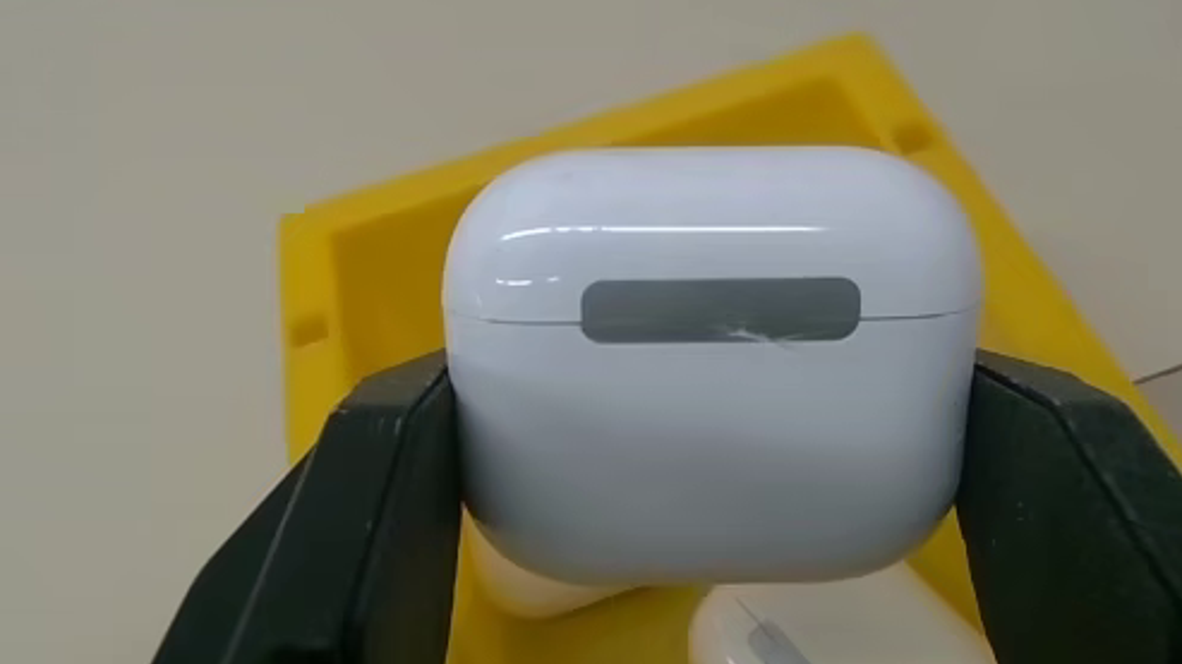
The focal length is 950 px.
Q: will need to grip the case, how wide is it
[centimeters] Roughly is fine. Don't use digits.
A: Five centimetres.
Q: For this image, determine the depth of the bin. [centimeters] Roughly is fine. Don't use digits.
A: Eighteen centimetres.
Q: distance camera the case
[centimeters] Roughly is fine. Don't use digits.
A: Eight centimetres.
